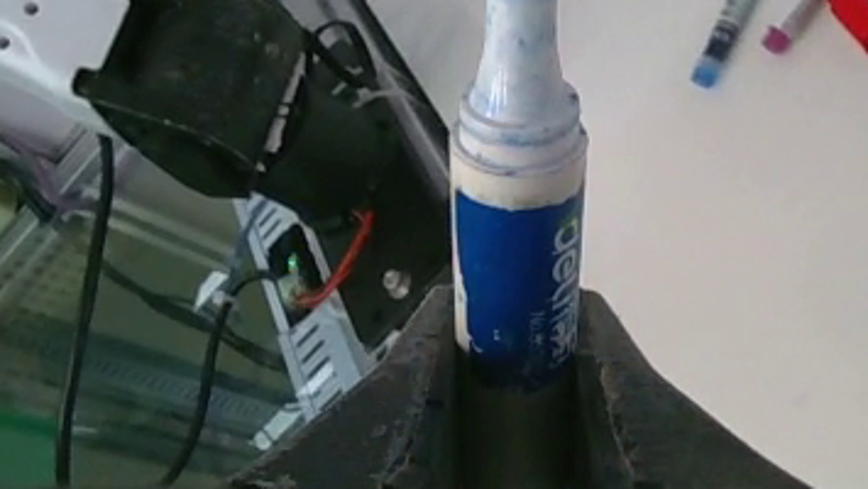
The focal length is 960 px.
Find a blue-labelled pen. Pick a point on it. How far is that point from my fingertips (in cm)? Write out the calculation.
Where the fingertips would meet: pixel (518, 303), depth ≈ 14.9 cm
Blue-labelled pen: pixel (519, 145), depth ≈ 9.8 cm
Ahead = object depth − fingertip depth = 9.8 − 14.9 = -5.1 cm
Right of the fingertips ≈ 0.1 cm
Down from the fingertips ≈ -2.2 cm
Distance = √(ahead² + right² + down²) = √((-5.1)² + 0.1² + (-2.2)²) = 5.6 cm
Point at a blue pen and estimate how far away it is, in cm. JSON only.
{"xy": [737, 11], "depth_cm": 40.1}
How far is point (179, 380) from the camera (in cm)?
90.3
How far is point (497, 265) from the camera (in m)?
0.107
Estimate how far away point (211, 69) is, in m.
0.401
